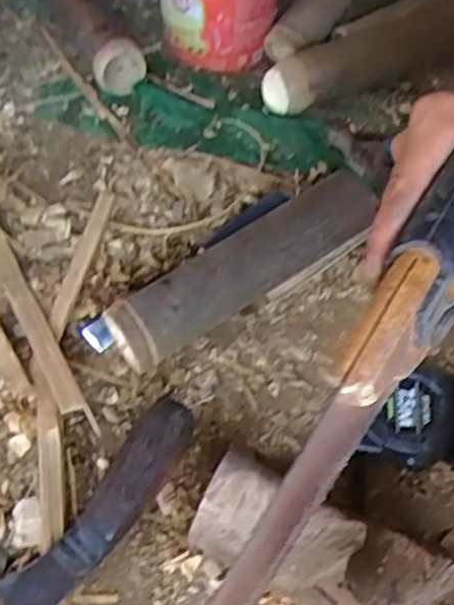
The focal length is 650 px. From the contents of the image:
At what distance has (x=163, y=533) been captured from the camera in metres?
0.479

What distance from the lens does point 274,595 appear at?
44.8cm

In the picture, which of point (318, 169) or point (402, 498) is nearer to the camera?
point (402, 498)

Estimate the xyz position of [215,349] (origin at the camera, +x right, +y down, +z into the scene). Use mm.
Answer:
(-10, 42, 570)

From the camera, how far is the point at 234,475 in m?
0.440

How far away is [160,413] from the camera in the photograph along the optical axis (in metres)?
0.497

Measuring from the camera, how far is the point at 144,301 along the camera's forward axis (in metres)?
0.530

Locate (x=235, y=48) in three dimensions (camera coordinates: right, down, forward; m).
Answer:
(0.009, -0.278, 0.761)

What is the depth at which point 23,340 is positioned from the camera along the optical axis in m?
0.562

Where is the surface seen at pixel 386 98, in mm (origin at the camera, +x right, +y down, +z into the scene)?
(176, -222, 748)

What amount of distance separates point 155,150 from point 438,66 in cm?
35.0

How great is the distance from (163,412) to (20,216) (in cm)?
26.6

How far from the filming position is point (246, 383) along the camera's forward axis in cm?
55.5

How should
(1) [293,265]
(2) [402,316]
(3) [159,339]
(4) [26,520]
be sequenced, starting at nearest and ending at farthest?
1. (2) [402,316]
2. (4) [26,520]
3. (3) [159,339]
4. (1) [293,265]

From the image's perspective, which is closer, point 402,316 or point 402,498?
point 402,316

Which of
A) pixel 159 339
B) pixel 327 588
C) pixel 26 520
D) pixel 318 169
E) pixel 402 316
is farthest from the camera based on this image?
pixel 318 169

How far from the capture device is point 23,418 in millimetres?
527

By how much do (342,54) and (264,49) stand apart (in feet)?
0.317

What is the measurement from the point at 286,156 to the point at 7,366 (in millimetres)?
348

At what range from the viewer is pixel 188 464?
50.5 cm

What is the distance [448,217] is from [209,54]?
0.548m

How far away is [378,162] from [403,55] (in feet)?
0.619

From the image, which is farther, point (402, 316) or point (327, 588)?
point (327, 588)
